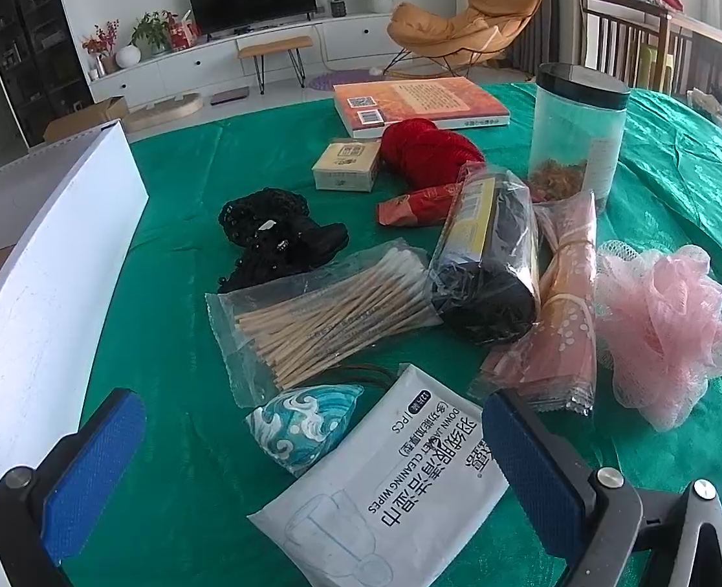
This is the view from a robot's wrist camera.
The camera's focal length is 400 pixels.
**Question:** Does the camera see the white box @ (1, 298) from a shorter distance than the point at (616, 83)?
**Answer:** yes

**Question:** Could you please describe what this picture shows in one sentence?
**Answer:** A gripper is positioned over a table with a green covering, where assorted household items are laid out in a living room.

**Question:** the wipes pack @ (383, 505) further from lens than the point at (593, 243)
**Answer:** no

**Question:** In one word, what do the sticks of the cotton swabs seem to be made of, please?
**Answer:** Wood

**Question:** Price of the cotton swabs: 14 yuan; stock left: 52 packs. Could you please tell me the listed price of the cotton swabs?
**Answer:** The cotton swabs are listed at 14 yuan.

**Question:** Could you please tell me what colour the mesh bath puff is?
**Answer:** The mesh bath puff is pink.

